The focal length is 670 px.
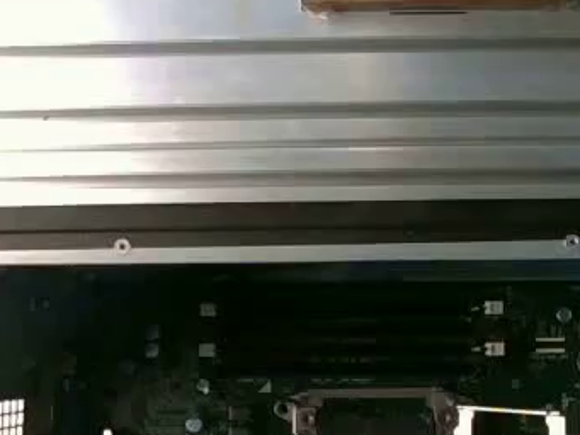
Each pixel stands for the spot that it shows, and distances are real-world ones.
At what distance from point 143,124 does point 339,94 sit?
113 mm

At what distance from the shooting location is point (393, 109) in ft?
1.271

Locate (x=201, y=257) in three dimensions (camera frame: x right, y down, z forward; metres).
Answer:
(-0.027, 0.012, 0.209)

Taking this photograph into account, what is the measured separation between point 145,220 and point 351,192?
7.22 inches

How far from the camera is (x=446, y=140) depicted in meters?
0.381

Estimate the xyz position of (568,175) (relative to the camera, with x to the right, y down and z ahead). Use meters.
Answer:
(0.157, -0.024, 0.370)

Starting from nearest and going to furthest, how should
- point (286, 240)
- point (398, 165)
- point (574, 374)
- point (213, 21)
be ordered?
point (286, 240)
point (574, 374)
point (398, 165)
point (213, 21)

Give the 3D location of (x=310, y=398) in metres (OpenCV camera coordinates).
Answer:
(0.010, 0.093, 0.339)

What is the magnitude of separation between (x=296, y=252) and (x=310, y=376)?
6.04 inches

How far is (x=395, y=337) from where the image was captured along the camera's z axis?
340 mm

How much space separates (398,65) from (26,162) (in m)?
0.221

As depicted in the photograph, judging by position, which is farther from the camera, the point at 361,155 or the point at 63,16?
the point at 63,16

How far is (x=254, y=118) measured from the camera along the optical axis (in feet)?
1.294

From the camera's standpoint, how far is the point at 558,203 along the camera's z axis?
199mm

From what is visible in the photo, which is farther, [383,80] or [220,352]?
[383,80]

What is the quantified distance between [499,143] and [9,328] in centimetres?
26.7

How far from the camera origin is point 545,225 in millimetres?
198

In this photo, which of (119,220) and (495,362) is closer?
(119,220)

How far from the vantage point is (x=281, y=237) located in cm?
20.7

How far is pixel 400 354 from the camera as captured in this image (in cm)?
33.8

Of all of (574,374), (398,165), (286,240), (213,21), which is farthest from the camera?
(213,21)

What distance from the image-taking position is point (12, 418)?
30.7cm

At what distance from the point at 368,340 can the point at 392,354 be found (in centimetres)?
1.4
